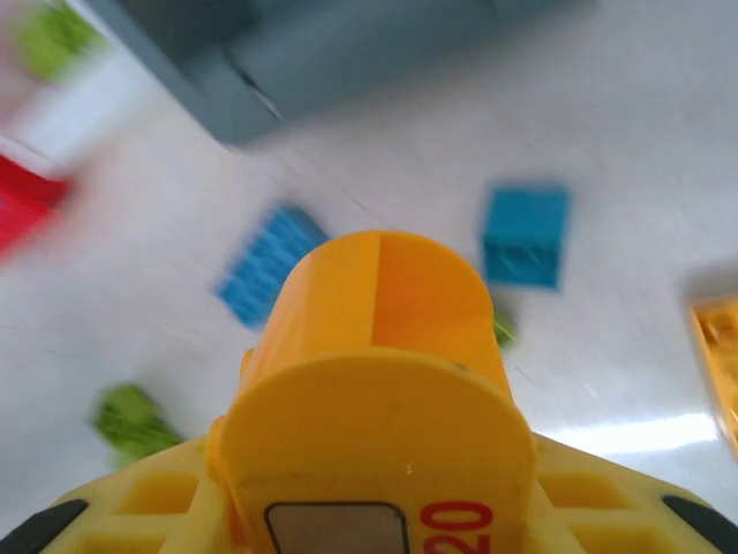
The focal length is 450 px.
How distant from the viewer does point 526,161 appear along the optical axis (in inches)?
7.55

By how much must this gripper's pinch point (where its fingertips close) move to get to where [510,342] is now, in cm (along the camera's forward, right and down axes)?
(9.5, 5.9, -0.9)

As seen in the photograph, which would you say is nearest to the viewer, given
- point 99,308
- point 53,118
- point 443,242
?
point 443,242

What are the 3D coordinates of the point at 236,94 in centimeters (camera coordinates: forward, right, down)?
(17.6, -4.9, -7.2)

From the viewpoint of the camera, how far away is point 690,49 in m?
0.165

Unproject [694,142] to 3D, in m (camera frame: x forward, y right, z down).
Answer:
(0.168, 0.124, -0.051)

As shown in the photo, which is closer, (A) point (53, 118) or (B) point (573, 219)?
(B) point (573, 219)

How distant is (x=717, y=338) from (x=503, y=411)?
0.154 metres

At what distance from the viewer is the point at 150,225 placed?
11.17 inches

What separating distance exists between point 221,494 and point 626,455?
7.44 inches

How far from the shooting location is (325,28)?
15.6 centimetres

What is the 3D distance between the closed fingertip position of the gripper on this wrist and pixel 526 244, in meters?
0.109

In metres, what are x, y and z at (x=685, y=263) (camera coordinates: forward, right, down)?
(0.174, 0.125, -0.006)

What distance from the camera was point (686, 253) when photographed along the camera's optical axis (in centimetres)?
17.3

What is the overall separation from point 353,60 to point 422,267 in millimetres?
115

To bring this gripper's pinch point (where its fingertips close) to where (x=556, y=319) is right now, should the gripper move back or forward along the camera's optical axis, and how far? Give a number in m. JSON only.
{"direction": "forward", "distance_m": 0.103}

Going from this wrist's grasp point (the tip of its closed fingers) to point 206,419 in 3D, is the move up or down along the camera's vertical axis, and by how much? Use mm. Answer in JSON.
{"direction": "down", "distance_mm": 54}

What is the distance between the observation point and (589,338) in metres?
0.191

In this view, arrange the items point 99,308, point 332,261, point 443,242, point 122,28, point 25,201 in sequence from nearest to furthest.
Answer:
point 332,261, point 122,28, point 443,242, point 25,201, point 99,308

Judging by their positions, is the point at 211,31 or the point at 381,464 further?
the point at 211,31

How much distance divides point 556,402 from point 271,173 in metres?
0.180

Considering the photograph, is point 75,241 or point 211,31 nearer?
point 211,31

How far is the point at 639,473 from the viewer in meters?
0.066

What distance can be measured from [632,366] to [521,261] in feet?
0.213

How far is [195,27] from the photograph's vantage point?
0.171m

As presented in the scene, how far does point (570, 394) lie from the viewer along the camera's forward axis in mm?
198
